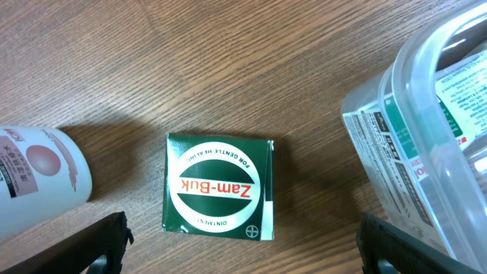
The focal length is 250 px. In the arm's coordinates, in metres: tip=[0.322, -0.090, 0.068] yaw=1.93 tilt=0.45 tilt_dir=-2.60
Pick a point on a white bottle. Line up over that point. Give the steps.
White bottle: at (34, 179)
Going straight down, the gripper lands at: (250, 192)
Offset right in the image: about -0.119 m
Offset up in the image: about 0.010 m
Image right, in the arm's axes = (cos(yaw), sin(yaw)) = (cos(1.93), sin(1.93)) = (-0.352, 0.936)
Image up, in the arm's axes = (-sin(yaw), cos(yaw)) = (-0.936, -0.352)
Move = offset right * image right + offset up * image up = -0.119 * (-0.352, 0.936) + 0.010 * (-0.936, -0.352) = (0.033, -0.115) m
New position = tip + move = (0.322, -0.090) + (0.033, -0.115) = (0.355, -0.205) m
Length of the move = sqrt(0.033^2 + (-0.115)^2) = 0.120 m
Already lined up (within 0.02 m)? 0.120 >= 0.02, so no
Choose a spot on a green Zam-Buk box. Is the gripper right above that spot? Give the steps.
Green Zam-Buk box: at (220, 187)
Going straight down, the gripper lands at: (250, 192)
Offset right in the image: about -0.019 m
Offset up in the image: about 0.003 m
Image right, in the arm's axes = (cos(yaw), sin(yaw)) = (cos(1.93), sin(1.93)) = (-0.352, 0.936)
Image up, in the arm's axes = (-sin(yaw), cos(yaw)) = (-0.936, -0.352)
Move = offset right * image right + offset up * image up = -0.019 * (-0.352, 0.936) + 0.003 * (-0.936, -0.352) = (0.004, -0.019) m
New position = tip + move = (0.322, -0.090) + (0.004, -0.019) = (0.326, -0.109) m
Length of the move = sqrt(0.004^2 + (-0.019)^2) = 0.019 m
Lined up (within 0.02 m)? 0.019 < 0.02, so yes
